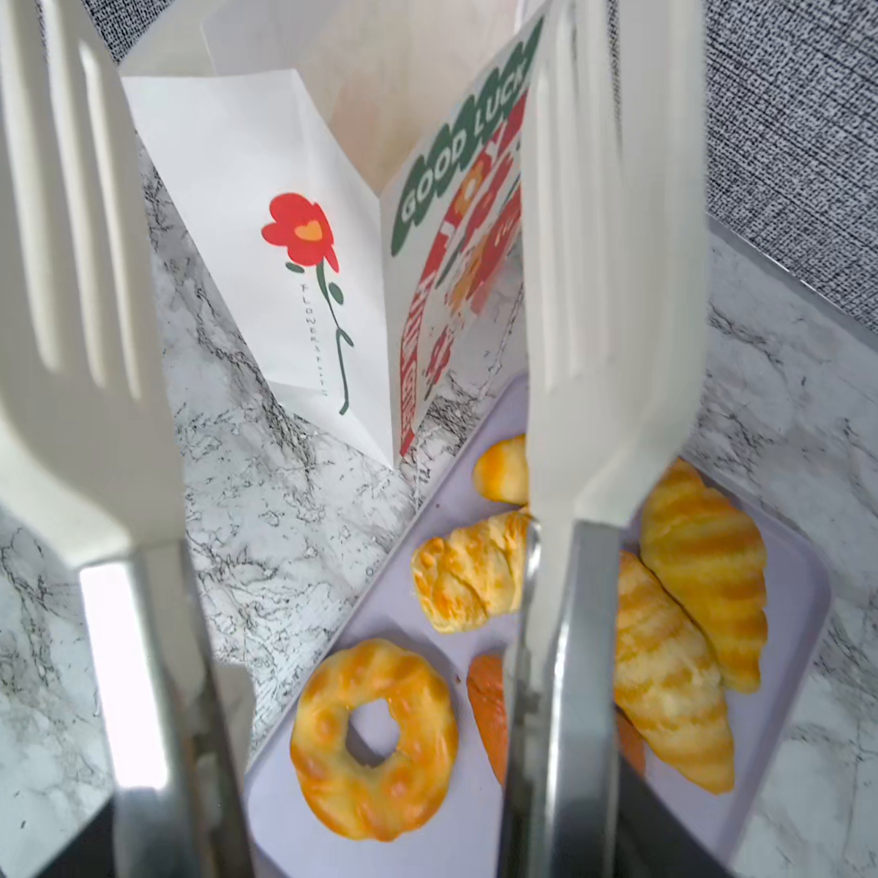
(1) how far forward must the claw go to be level with the lilac tray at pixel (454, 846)
Give it in m. Return JSON.
Solution: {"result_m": 0.10}
(2) on the wrist cam picture how far up or down is the lilac tray from where the fingers aim
Give it in m. Return JSON. Positive means down.
Solution: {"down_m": 0.27}
(3) What's the lateral misalignment of the lilac tray relative to the jaws? Give it in m. Return JSON. Positive means left.
Solution: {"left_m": -0.04}
